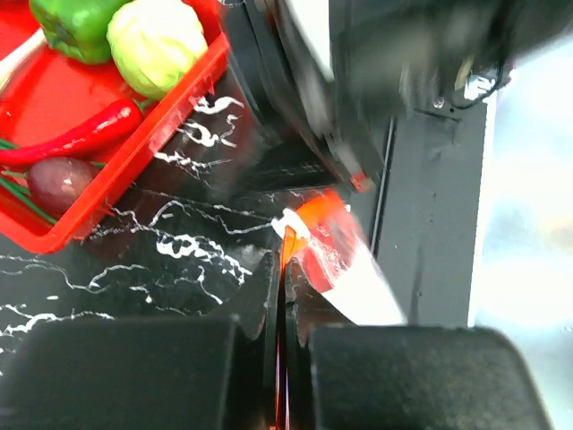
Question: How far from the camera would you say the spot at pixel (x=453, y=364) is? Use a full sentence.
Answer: In camera coordinates, the spot at pixel (x=453, y=364) has a depth of 3.3 centimetres.

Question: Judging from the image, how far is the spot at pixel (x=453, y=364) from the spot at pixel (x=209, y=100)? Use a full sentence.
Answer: Taking depth into account, the spot at pixel (x=453, y=364) and the spot at pixel (x=209, y=100) are 42.1 centimetres apart.

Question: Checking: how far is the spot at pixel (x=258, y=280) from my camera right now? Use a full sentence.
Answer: The camera is separated from the spot at pixel (x=258, y=280) by 11.2 centimetres.

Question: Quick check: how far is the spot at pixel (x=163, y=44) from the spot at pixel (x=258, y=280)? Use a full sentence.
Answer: The distance of the spot at pixel (x=163, y=44) from the spot at pixel (x=258, y=280) is about 29.5 centimetres.

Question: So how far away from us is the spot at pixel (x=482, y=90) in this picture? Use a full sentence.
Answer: The scene depth at the spot at pixel (x=482, y=90) is 45.4 centimetres.

